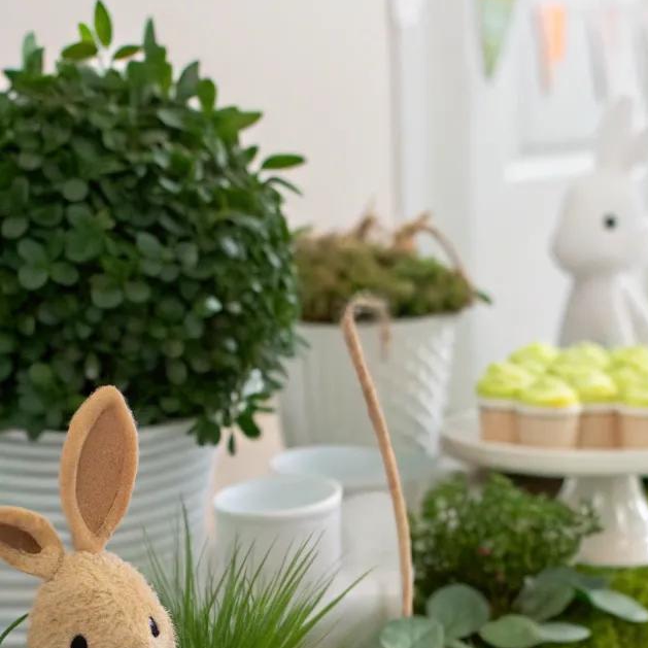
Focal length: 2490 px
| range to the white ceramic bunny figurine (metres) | 2.52 |
